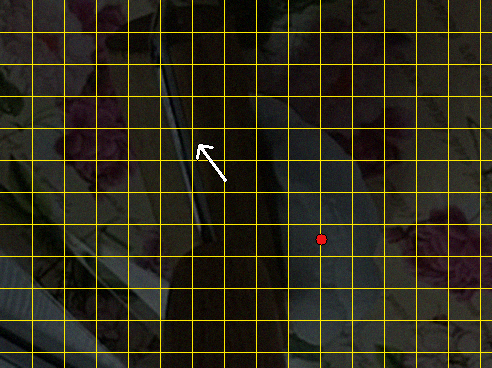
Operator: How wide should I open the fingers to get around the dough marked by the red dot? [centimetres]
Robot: 2.4 centimetres.
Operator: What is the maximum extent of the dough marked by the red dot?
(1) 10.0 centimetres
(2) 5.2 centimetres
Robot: 2
